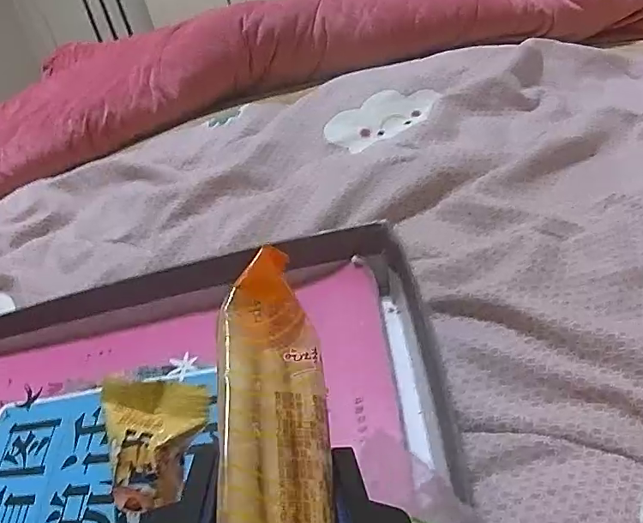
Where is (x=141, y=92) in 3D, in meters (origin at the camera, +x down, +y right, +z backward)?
(-0.226, -0.229, -0.634)

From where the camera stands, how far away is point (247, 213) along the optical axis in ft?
1.140

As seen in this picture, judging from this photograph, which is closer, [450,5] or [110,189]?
[110,189]

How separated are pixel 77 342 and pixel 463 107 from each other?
0.326 metres

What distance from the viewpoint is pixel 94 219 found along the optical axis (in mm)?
415

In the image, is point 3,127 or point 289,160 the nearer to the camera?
point 289,160

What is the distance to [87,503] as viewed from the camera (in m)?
0.195

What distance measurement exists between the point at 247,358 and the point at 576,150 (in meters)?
0.293

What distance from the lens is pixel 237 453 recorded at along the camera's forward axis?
3.61 inches

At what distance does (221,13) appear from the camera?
0.678 m

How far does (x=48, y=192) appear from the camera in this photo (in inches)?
18.28

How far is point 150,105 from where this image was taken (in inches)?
24.93

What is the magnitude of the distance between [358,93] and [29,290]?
0.318 m

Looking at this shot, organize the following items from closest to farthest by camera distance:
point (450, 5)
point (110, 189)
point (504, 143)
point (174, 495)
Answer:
point (174, 495)
point (504, 143)
point (110, 189)
point (450, 5)

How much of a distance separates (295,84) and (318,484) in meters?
0.647

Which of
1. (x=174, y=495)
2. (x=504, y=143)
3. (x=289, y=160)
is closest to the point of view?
(x=174, y=495)

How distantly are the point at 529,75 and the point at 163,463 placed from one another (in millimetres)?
415

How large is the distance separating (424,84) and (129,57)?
20.17 inches

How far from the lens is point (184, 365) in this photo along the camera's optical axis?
0.257 metres

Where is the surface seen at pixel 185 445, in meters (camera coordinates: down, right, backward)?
(0.052, -0.038, -0.139)

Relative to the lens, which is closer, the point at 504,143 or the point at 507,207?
the point at 507,207

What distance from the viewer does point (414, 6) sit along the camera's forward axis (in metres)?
0.623

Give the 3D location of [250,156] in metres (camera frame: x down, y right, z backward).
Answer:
(-0.081, -0.053, -0.397)
